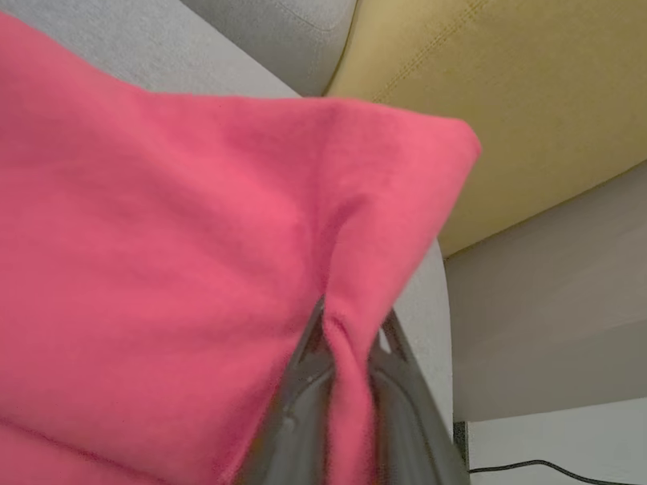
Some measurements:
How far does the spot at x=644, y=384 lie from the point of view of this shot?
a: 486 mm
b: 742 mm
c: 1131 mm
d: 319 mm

a

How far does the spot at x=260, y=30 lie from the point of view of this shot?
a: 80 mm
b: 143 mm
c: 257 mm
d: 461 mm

d

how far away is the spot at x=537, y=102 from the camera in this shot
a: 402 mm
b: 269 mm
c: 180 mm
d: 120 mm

a

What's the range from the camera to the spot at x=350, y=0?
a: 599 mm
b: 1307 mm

a

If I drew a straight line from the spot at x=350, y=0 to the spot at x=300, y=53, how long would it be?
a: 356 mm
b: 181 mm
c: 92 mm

b

